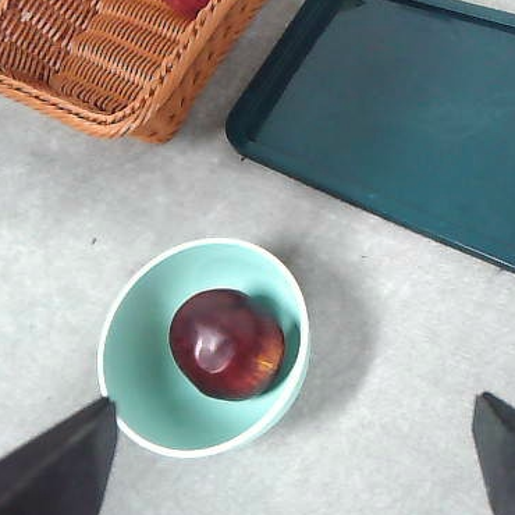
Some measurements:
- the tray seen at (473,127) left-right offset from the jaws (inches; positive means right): +4.4
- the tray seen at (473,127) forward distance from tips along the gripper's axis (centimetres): 29.7
